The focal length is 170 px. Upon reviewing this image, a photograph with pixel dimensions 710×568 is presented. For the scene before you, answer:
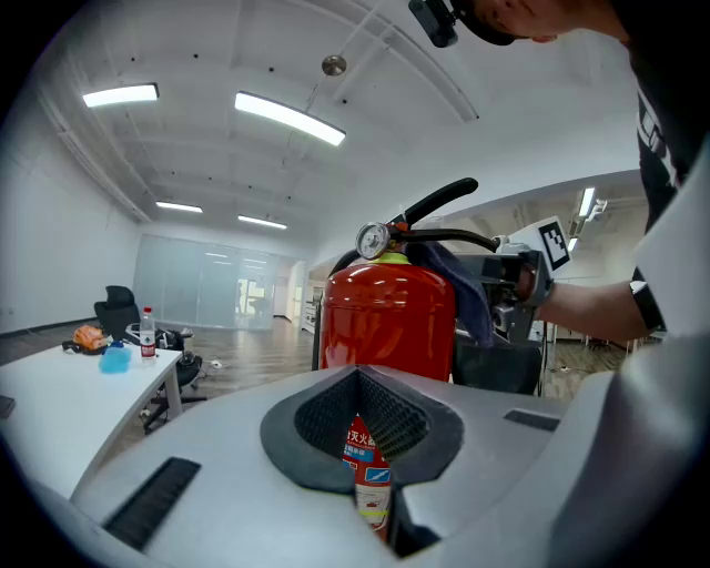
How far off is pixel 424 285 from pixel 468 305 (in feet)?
0.21

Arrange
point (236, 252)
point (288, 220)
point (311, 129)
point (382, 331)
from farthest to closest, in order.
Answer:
point (288, 220) > point (236, 252) > point (311, 129) > point (382, 331)

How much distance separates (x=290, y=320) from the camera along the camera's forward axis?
5950 millimetres

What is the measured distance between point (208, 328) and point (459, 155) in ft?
21.24

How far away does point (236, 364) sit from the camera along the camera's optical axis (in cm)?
209.7

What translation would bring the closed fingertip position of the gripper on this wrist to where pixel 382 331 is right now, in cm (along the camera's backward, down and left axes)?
(-1.1, -1.8, -1.1)

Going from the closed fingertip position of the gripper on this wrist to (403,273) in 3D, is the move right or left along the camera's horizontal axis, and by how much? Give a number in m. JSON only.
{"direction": "right", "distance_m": 0.028}

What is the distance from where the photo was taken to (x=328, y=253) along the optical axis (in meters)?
4.51

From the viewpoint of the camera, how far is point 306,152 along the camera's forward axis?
2.66 metres

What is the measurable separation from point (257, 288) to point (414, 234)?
5.57 metres

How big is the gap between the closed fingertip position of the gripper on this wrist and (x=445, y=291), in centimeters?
8.8

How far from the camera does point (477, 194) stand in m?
1.51

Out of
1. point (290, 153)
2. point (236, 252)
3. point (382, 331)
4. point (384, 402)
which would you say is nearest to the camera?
point (384, 402)

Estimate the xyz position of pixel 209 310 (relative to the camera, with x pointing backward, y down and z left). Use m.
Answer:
(-3.774, 0.759, 4.146)

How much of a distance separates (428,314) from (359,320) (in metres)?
0.05

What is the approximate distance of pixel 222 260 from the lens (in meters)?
4.12

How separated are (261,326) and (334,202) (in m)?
4.30

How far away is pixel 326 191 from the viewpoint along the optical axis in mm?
3860

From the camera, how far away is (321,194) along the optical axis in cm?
401.4

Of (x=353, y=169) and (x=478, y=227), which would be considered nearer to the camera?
(x=353, y=169)

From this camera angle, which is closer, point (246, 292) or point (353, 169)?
point (353, 169)

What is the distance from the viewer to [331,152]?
2.66 meters

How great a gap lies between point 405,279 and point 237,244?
226.30 inches

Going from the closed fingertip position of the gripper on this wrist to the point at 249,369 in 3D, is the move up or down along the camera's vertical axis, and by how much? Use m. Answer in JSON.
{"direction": "down", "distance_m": 1.204}

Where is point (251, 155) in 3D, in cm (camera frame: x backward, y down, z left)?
(-258.2, -259.0, 214.9)

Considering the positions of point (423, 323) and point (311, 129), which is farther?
point (311, 129)

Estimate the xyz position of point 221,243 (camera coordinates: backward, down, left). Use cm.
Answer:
(-409.7, -117.2, 401.0)
